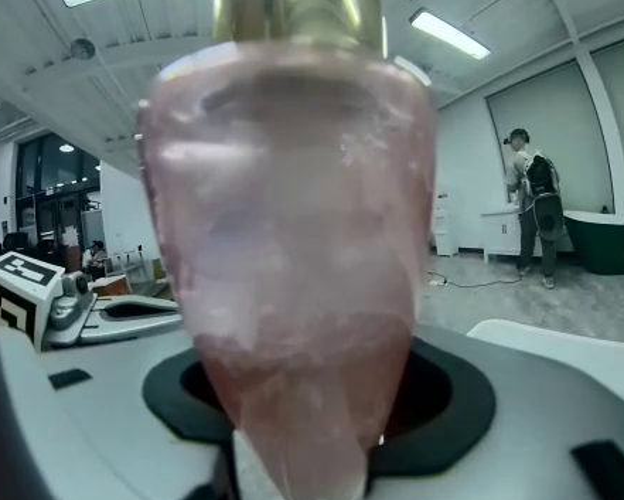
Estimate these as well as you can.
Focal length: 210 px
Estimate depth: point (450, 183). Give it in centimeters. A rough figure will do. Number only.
328
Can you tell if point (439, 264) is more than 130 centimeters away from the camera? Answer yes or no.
yes
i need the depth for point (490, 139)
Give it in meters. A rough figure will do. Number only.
2.38
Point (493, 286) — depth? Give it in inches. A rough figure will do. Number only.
78
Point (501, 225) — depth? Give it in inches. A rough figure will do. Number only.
90
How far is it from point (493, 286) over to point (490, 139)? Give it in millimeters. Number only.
2264
